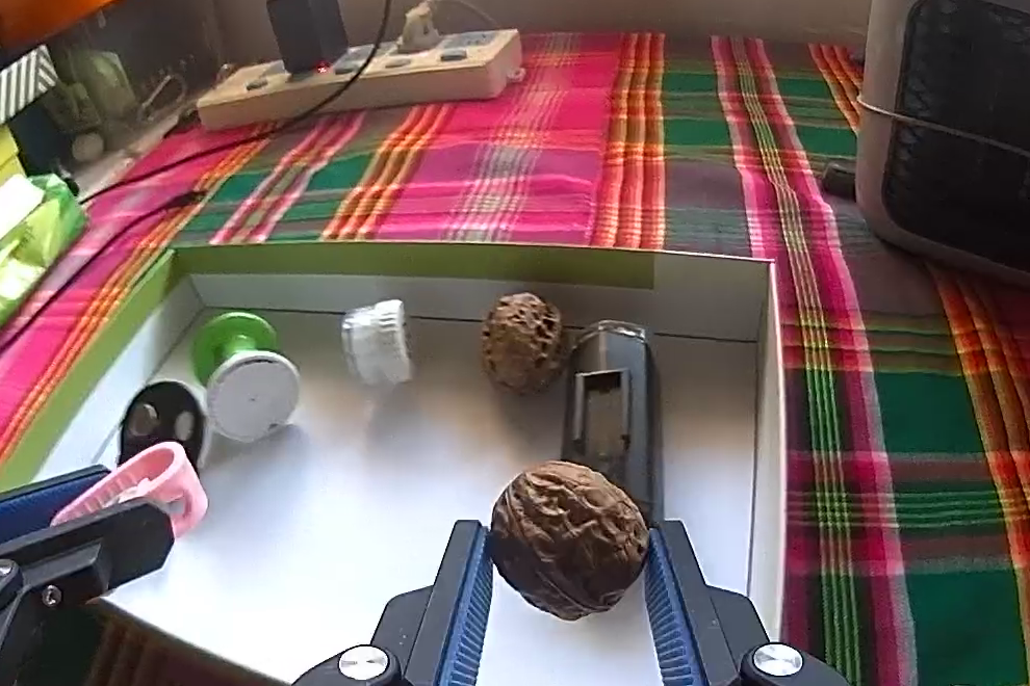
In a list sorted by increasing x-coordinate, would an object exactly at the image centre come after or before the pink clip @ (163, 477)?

after

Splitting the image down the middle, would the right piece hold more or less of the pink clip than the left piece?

less

